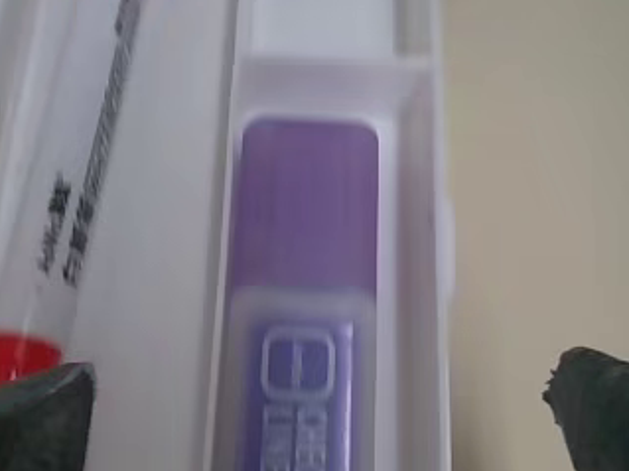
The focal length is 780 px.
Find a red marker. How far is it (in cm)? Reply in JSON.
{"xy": [36, 306], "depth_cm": 13.6}
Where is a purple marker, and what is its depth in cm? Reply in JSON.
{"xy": [298, 371], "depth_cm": 12.7}
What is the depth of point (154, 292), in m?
0.15
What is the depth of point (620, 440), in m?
0.09
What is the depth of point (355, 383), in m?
0.13
